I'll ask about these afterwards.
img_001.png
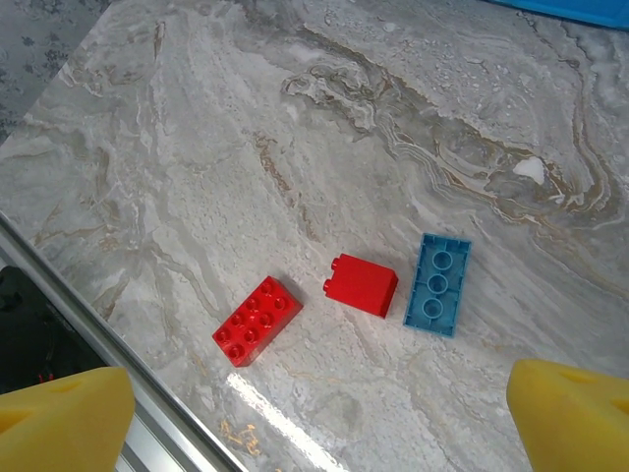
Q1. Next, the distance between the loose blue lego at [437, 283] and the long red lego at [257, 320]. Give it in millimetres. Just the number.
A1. 128

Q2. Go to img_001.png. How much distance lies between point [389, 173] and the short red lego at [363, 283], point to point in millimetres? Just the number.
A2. 99

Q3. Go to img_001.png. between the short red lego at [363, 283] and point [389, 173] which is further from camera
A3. point [389, 173]

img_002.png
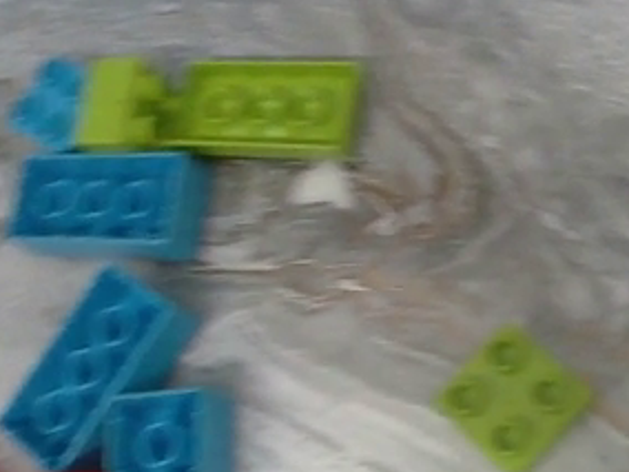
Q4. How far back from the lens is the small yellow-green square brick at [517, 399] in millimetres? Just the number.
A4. 227

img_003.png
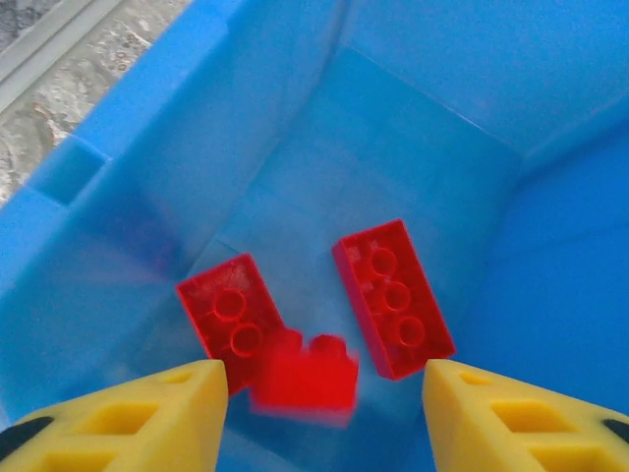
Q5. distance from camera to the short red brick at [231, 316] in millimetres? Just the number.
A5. 153

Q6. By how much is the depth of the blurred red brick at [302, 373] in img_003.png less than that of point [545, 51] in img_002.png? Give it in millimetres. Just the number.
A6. 144

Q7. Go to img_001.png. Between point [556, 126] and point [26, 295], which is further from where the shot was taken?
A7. point [26, 295]

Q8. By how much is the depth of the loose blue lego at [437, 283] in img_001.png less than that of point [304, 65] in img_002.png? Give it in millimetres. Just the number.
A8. 44

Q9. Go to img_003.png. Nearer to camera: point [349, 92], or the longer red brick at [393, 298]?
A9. longer red brick at [393, 298]

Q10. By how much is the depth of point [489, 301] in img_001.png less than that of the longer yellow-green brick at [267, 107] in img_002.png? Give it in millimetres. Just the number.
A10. 47

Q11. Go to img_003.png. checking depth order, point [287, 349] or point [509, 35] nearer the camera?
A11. point [287, 349]

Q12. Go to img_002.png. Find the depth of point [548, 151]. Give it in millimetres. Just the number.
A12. 268

